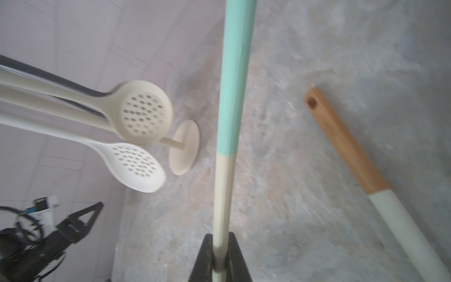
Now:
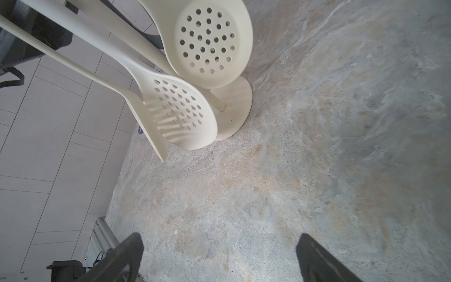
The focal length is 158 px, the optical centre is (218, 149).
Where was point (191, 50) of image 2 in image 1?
[133, 122]
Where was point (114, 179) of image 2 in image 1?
[116, 237]
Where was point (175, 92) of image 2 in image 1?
[129, 152]
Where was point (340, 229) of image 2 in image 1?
[261, 213]
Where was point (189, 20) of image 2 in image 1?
[128, 104]
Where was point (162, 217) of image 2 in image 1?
[155, 256]
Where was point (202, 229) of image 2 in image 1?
[183, 254]
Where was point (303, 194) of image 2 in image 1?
[238, 196]
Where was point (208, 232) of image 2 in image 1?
[187, 254]
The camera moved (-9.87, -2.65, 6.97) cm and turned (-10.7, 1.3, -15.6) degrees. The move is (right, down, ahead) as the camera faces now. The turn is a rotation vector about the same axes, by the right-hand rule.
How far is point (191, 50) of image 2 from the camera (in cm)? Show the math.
In image 1: (133, 122)
Lens distortion: small, but non-square pixels can throw off triangulation
Depth ≈ 18.9 cm
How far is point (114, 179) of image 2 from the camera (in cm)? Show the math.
In image 1: (116, 237)
Lens distortion: small, but non-square pixels can throw off triangulation
Depth ≈ 70.4 cm
